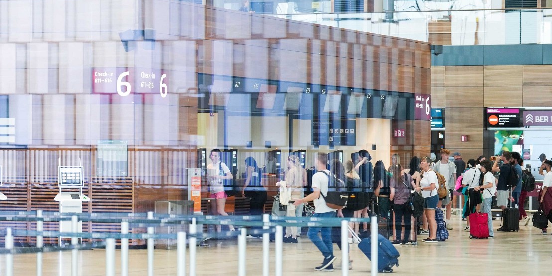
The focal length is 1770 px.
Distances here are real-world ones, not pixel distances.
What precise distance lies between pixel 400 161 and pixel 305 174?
6832 millimetres

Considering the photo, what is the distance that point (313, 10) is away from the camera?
122ft

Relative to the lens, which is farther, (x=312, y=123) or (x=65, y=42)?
(x=312, y=123)

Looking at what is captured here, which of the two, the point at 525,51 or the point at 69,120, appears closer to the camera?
the point at 69,120

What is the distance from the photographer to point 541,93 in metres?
49.3

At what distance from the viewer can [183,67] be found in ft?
96.0

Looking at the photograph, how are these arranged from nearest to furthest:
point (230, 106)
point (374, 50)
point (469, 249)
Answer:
point (469, 249) < point (230, 106) < point (374, 50)

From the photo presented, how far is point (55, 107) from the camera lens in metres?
28.5

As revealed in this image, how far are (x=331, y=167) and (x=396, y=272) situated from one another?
1469 centimetres

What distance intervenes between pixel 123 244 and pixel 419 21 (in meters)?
29.7

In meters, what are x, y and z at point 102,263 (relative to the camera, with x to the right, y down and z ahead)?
(-2.24, 1.62, 22.84)

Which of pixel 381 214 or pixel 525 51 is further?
pixel 525 51

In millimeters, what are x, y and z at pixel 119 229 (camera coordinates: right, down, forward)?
(-2367, 1393, 26796)

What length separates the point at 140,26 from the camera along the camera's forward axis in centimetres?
2777

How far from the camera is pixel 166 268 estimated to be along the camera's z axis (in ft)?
70.9

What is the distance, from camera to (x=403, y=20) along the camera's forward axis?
41603 millimetres

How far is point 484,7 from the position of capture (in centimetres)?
4824

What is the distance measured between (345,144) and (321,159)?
48.2 ft

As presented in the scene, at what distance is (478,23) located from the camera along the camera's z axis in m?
47.7

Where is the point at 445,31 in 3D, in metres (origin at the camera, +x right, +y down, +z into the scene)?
(4.46, -2.80, 46.53)

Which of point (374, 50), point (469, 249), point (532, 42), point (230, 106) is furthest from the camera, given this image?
point (532, 42)

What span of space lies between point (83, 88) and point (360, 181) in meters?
4.93

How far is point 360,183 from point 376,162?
5488 millimetres
